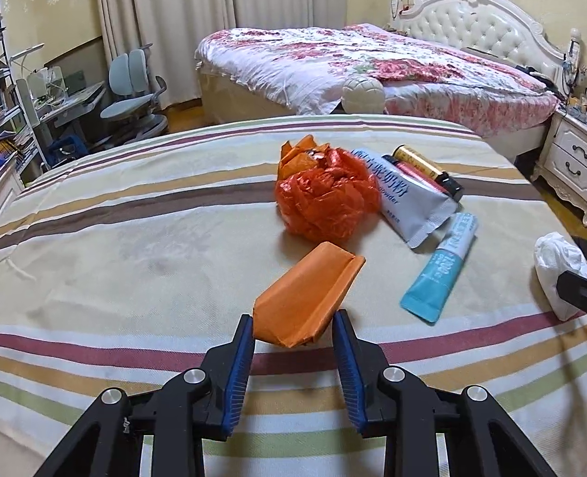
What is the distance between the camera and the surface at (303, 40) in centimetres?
121 cm
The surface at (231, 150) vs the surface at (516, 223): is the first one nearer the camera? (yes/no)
no
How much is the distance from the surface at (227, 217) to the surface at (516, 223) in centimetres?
25 cm
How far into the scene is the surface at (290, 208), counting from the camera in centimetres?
17 cm
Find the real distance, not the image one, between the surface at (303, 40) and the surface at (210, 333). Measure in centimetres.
153 cm
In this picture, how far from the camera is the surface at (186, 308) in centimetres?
16 cm
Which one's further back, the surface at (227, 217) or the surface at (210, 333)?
the surface at (227, 217)
